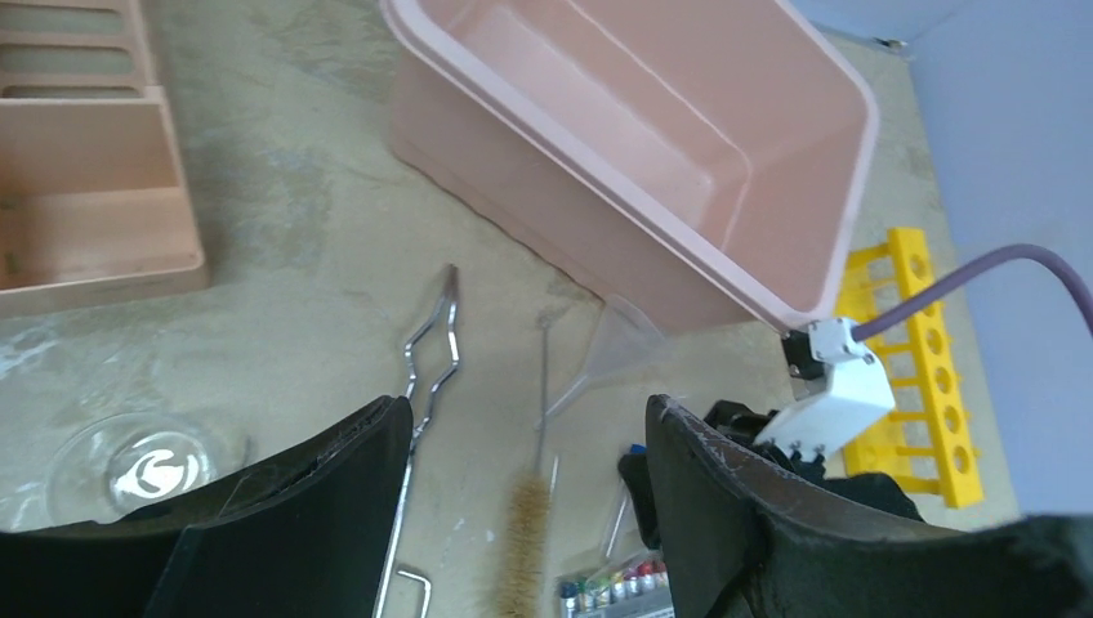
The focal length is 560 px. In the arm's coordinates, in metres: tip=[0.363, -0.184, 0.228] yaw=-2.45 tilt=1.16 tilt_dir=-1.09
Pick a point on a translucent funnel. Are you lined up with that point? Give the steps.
Translucent funnel: at (628, 346)
Going straight down, the gripper lands at: (383, 443)
Gap right in the picture ≈ 0.176 m
Gap up in the picture ≈ 0.078 m
Picture right, in the arm's axes = (cos(yaw), sin(yaw)) = (cos(-2.45), sin(-2.45)) = (-0.770, -0.638)
Picture up, in the arm's axes = (-sin(yaw), cos(yaw)) = (0.638, -0.770)
Move = gap right * picture right + gap up * picture up = 0.176 * (-0.770, -0.638) + 0.078 * (0.638, -0.770) = (-0.086, -0.172) m
Target = tip + move = (0.363, -0.184) + (-0.086, -0.172) = (0.277, -0.356) m
Length of the move = sqrt((-0.086)^2 + (-0.172)^2) = 0.192 m
Lined up (within 0.02 m)? 0.192 >= 0.02, so no
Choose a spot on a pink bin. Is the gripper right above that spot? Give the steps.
Pink bin: at (647, 129)
Going straight down, the gripper lands at: (383, 443)
Gap right in the picture ≈ 0.192 m
Gap up in the picture ≈ 0.266 m
Picture right, in the arm's axes = (cos(yaw), sin(yaw)) = (cos(-2.45), sin(-2.45)) = (-0.770, -0.638)
Picture up, in the arm's axes = (-sin(yaw), cos(yaw)) = (0.638, -0.770)
Move = gap right * picture right + gap up * picture up = 0.192 * (-0.770, -0.638) + 0.266 * (0.638, -0.770) = (0.022, -0.327) m
Target = tip + move = (0.363, -0.184) + (0.022, -0.327) = (0.385, -0.511) m
Length of the move = sqrt(0.022^2 + (-0.327)^2) = 0.328 m
Lined up (within 0.02 m)? 0.328 >= 0.02, so no
